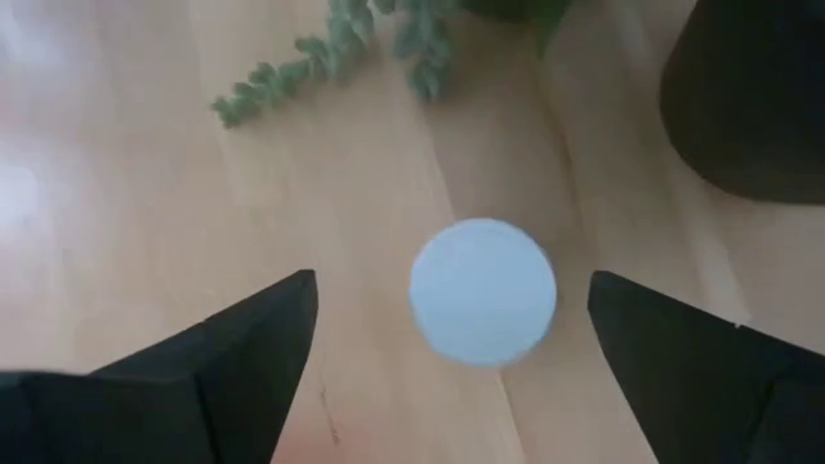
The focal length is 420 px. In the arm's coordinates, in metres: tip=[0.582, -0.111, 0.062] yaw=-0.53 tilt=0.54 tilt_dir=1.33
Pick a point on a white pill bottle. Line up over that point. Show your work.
White pill bottle: pixel (484, 290)
Going straight down, the gripper lands at: (452, 303)
Gap right in the image ≈ 0.009 m
Gap up in the image ≈ 0.003 m
Image right, in the arm's axes = (cos(yaw), sin(yaw)) = (cos(-0.53), sin(-0.53)) = (0.863, -0.506)
Image up, in the arm's axes = (-sin(yaw), cos(yaw)) = (0.506, 0.863)
Move = gap right × image right + gap up × image up = 0.009 × (0.863, -0.506) + 0.003 × (0.506, 0.863) = (0.009, -0.002) m
New position = tip + move = (0.582, -0.111) + (0.009, -0.002) = (0.591, -0.113) m
Distance to move = √(0.009² + (-0.002)²) = 0.009 m
Lined up to begin with (within 0.02 m)? 0.009 < 0.02, so yes
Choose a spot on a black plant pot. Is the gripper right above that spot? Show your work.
Black plant pot: pixel (756, 89)
Going straight down, the gripper lands at: (452, 303)
Gap right in the image ≈ 0.078 m
Gap up in the image ≈ 0.054 m
Image right, in the arm's axes = (cos(yaw), sin(yaw)) = (cos(-0.53), sin(-0.53)) = (0.863, -0.506)
Image up, in the arm's axes = (-sin(yaw), cos(yaw)) = (0.506, 0.863)
Move = gap right × image right + gap up × image up = 0.078 × (0.863, -0.506) + 0.054 × (0.506, 0.863) = (0.095, 0.007) m
New position = tip + move = (0.582, -0.111) + (0.095, 0.007) = (0.677, -0.104) m
Distance to move = √(0.095² + 0.007²) = 0.095 m
Lined up (within 0.02 m)? 0.095 ≥ 0.02, so no
